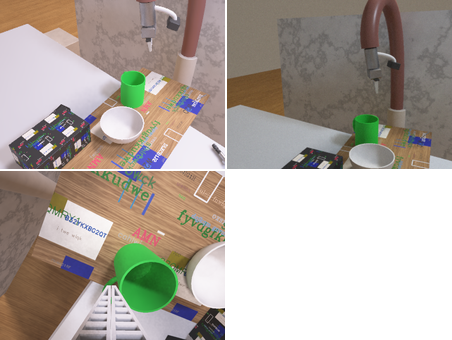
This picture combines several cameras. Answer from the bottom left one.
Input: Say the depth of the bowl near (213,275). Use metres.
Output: I'd say 0.302 metres.
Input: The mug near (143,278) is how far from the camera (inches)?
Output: About 11.2 inches from the camera.
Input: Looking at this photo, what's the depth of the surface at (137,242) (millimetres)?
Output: 273 millimetres.
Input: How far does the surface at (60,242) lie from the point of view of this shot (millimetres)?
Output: Roughly 262 millimetres from the viewpoint.
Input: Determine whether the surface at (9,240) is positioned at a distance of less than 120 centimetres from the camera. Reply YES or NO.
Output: YES
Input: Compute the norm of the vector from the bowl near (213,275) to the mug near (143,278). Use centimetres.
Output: Approximately 15.6 centimetres.
